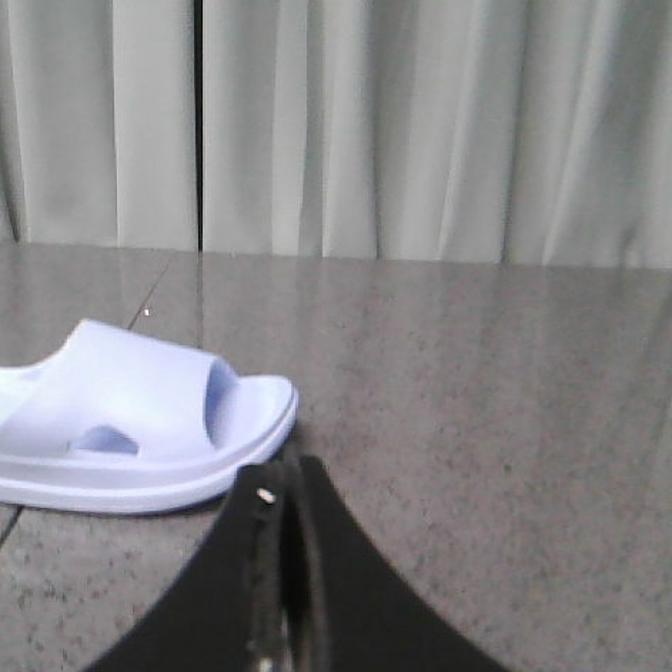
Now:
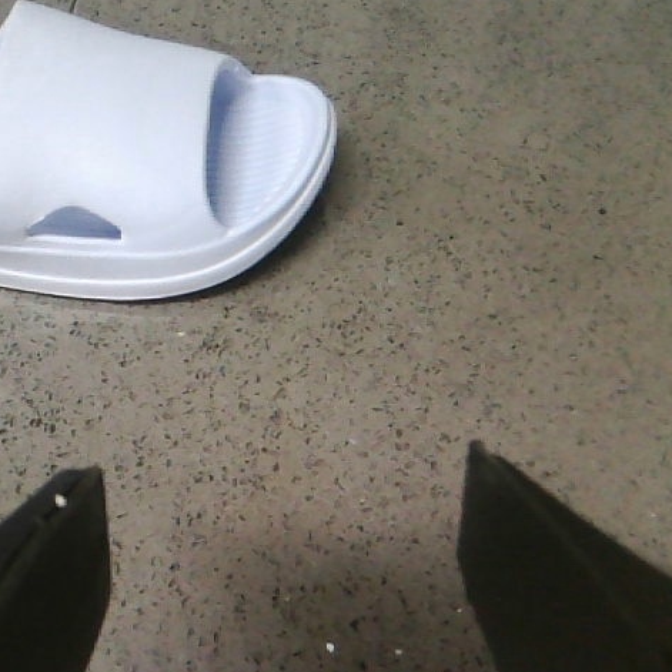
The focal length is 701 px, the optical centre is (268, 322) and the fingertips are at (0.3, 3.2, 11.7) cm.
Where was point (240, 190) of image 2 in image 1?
[228, 432]
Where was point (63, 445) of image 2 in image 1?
[72, 609]
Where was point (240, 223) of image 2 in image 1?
[228, 446]
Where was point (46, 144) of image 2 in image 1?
[93, 386]
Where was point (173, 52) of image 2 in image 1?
[185, 350]
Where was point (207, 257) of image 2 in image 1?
[202, 469]
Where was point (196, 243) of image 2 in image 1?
[194, 457]
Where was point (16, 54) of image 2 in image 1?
[78, 345]
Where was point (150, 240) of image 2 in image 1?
[160, 454]
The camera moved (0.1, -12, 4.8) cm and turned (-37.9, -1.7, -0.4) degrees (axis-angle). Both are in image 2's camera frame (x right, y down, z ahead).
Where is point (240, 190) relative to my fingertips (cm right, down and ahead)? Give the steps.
Match in image 1: (228, 432)
Lens distortion: small
Corrected for the turn = (228, 432) rotated by (37.9, 1.7, 0.4) degrees = (247, -66)
Shift in y = -66 - 190 = -256 px
Pixels from centre = -66 - 322 = -388 px
Depth = (focal length * move down - pixels from centre * move ahead) / shift = (701 * (-12) - (-388) * 4.8) / (-256) = (-8412 - (-1862.4)) / (-256) = -6549.6 / (-256) = 25.6 cm
Right of the camera = (x - centre x) * depth / focal length = (240 - 268) * 25.6 / 701 = -1.0 cm
Down from the camera = (y - centre y) * depth / focal length = (190 - 322) * 25.6 / 701 = -4.8 cm
From the fingertips = (right, down, depth) - fingertips = (-1.0, -4.8, 25.6) - (0.3, 3.2, 11.7) = (-1.3, -8.0, 13.9) cm
Is that point where the fingertips would close? no
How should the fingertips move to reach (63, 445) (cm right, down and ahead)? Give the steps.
Match in image 1: (72, 609)
Lens distortion: small
Corrected for the turn = (72, 609) rotated by (37.9, 1.7, 0.4) degrees = (102, 124)
Shift in y = 124 - 445 = -321 px
Pixels from centre = 124 - 322 = -198 px
Depth = (focal length * move down - pixels from centre * move ahead) / shift = (701 * (-12) - (-198) * 4.8) / (-321) = (-8412 - (-950.4)) / (-321) = -7461.6 / (-321) = 23.2 cm
Right of the camera = (x - centre x) * depth / focal length = (63 - 268) * 23.2 / 701 = -6.8 cm
Down from the camera = (y - centre y) * depth / focal length = (445 - 322) * 23.2 / 701 = 4.1 cm
From the fingertips = (right, down, depth) - fingertips = (-6.8, 4.1, 23.2) - (0.3, 3.2, 11.7) = (-7.1, 0.9, 11.5) cm
Is that point where the fingertips would close? no
